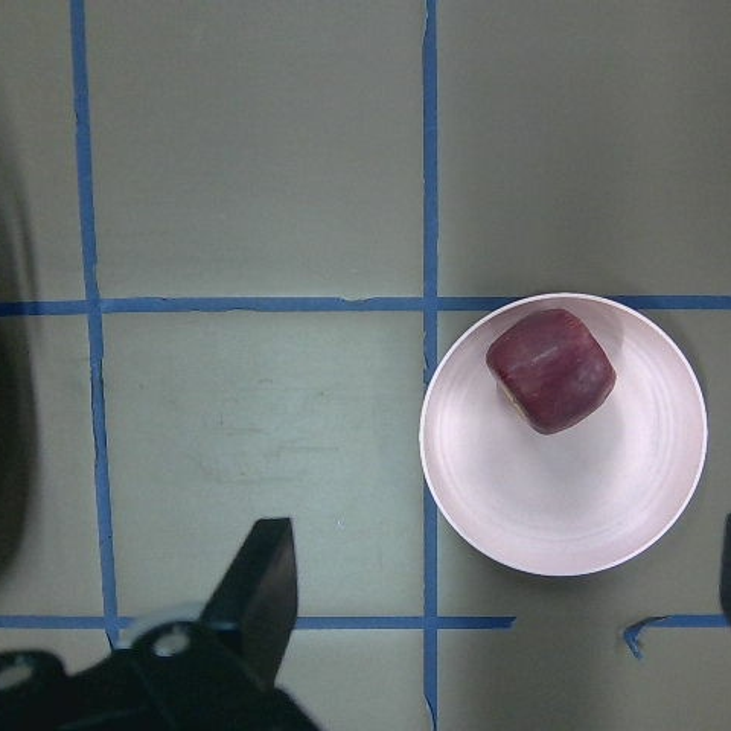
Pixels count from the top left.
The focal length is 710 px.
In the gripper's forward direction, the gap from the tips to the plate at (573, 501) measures 33.8 cm.
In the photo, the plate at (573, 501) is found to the right of the gripper.
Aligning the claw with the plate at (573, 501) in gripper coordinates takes 6.6 cm to the right and 13.4 cm down.
